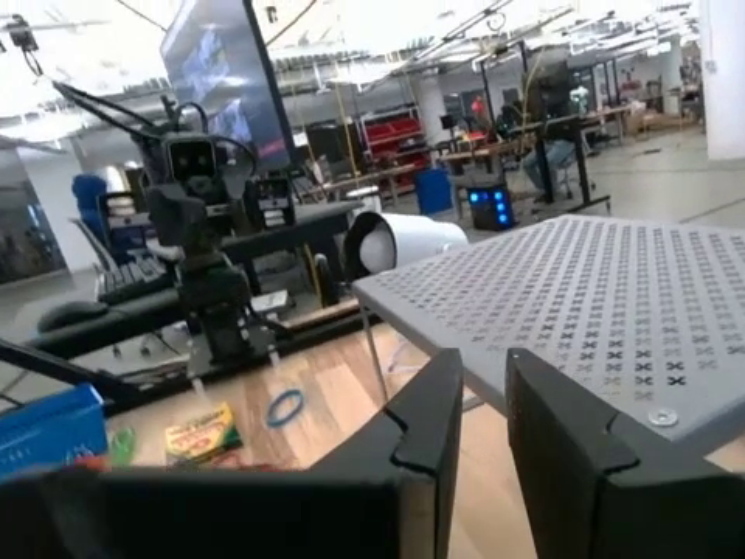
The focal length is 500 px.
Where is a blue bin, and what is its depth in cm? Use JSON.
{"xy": [432, 187], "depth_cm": 496.0}
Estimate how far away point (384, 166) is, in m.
4.868
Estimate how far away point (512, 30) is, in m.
4.993
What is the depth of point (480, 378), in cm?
22.8
